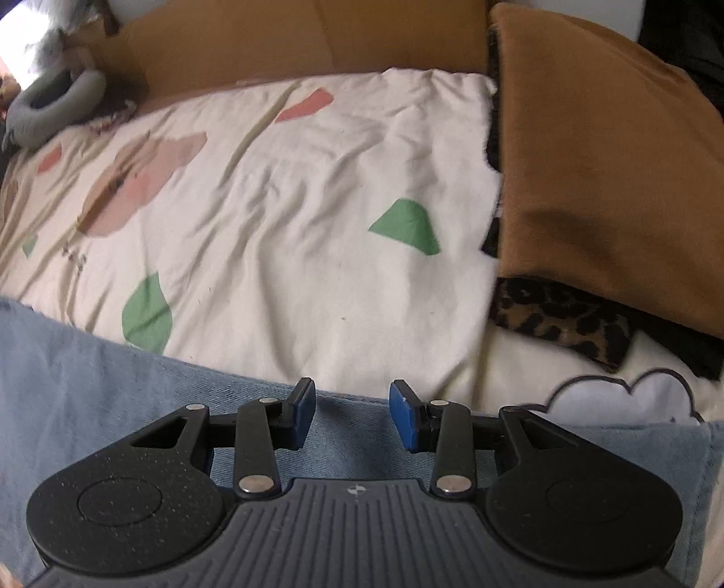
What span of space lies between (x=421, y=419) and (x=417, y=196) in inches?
7.50

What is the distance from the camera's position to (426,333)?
0.181m

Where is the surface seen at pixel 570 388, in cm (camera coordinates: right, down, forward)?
(12.0, 4.7, 15.6)

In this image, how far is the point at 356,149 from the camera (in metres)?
0.287

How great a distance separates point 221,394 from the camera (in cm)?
17.5

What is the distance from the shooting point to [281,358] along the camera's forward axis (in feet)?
0.633

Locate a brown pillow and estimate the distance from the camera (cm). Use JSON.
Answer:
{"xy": [611, 158], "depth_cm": 12.7}

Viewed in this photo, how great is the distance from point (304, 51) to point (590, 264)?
19.62 inches

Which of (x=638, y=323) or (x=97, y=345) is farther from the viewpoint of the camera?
(x=97, y=345)

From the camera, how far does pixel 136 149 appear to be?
379 mm

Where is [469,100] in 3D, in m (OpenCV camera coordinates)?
(0.124, -0.223, 0.303)

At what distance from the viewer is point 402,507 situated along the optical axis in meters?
0.051

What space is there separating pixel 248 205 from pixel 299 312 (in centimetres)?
12.5

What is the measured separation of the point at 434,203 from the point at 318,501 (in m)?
0.225

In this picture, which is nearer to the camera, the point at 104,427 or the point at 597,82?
the point at 597,82

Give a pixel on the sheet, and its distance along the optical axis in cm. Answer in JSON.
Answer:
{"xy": [316, 225], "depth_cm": 24.5}

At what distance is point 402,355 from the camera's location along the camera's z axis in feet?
0.589

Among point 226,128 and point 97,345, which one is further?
point 226,128

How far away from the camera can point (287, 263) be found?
0.756 ft
